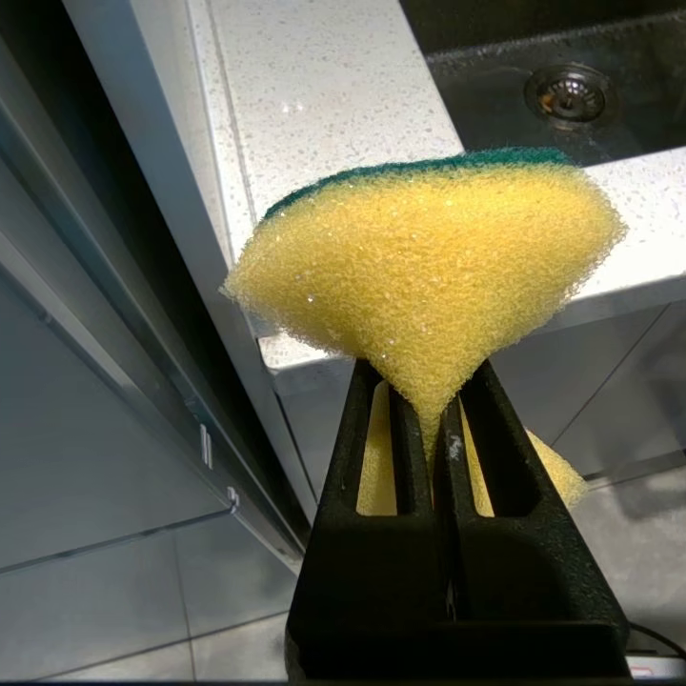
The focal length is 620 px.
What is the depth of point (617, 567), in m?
1.091
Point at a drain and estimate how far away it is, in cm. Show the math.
Pixel: (568, 89)
Opposite edges: (525, 96), (615, 96)
Apparent size = 615 − 525 = 90 px
Real size ≈ 10.9 cm
Distance from the camera = focal length × real size ÷ apparent size = 620 × 10.9 ÷ 90 = 75.1 cm
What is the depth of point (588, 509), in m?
1.147
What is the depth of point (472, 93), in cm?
74.3
